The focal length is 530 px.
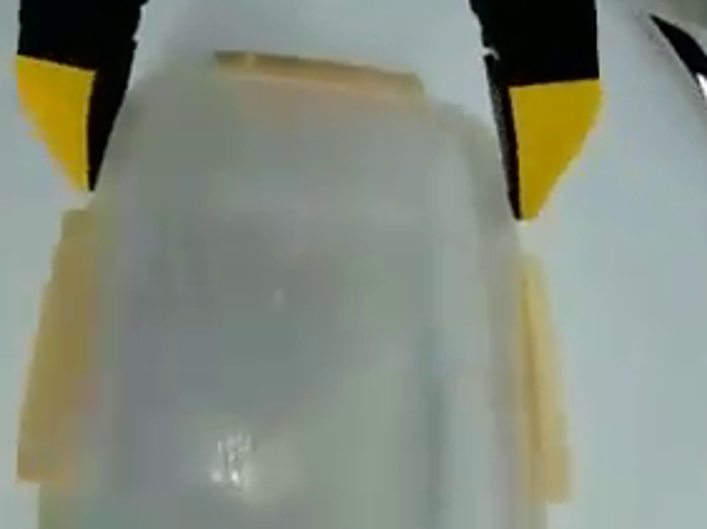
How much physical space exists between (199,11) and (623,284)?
25.7 centimetres

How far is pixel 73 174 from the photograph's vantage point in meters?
0.123

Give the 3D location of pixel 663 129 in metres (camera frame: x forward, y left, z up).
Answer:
(0.318, -0.215, 0.104)

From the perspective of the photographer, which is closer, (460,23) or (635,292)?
(635,292)

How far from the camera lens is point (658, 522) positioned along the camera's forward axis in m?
0.182

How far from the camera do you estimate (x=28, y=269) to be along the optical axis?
0.172m

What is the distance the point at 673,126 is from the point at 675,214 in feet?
0.313

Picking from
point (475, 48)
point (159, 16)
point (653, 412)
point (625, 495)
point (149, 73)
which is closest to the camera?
point (625, 495)

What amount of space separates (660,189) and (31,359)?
1.084 feet

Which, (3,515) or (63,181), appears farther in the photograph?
(63,181)

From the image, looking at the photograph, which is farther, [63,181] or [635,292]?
[635,292]

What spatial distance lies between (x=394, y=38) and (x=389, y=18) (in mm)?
21

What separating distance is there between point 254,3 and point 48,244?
0.180 meters

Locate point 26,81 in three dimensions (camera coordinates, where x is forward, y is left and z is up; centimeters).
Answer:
(10.3, 7.3, 4.7)

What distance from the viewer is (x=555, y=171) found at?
0.116 m

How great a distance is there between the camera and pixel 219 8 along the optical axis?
0.266 meters

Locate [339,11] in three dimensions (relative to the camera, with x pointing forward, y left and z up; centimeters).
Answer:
(28.4, 0.3, 14.8)

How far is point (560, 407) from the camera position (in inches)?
7.64

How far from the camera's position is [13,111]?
207mm

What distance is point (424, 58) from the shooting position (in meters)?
0.277

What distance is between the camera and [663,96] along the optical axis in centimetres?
34.4

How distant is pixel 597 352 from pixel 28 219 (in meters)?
0.240

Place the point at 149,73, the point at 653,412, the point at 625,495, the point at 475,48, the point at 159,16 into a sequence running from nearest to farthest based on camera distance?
the point at 625,495
the point at 653,412
the point at 149,73
the point at 159,16
the point at 475,48
